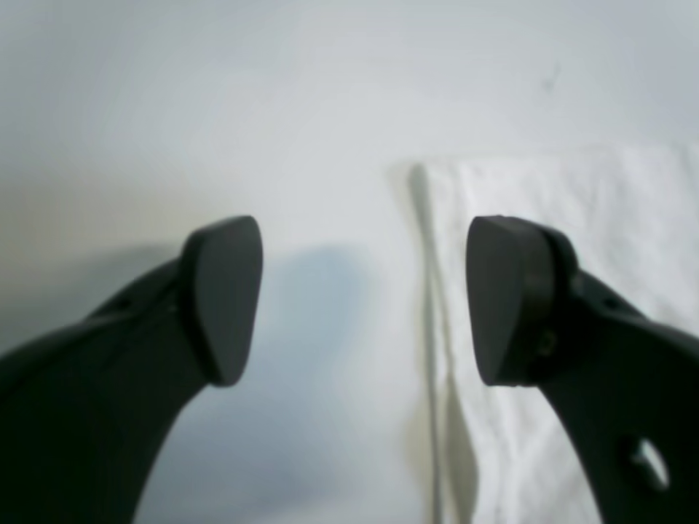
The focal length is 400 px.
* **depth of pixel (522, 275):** 7.5 cm
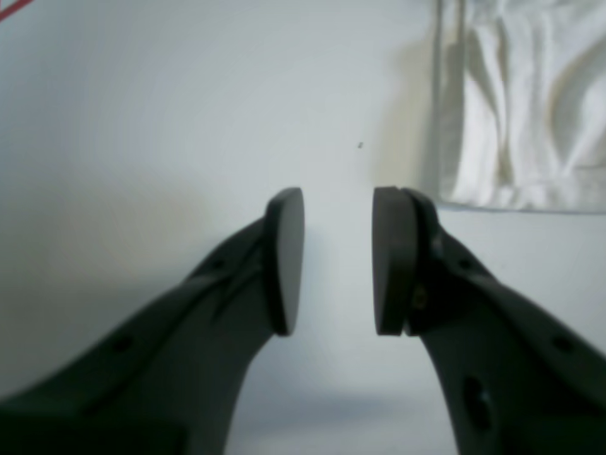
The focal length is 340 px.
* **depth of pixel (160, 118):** 23.2 cm
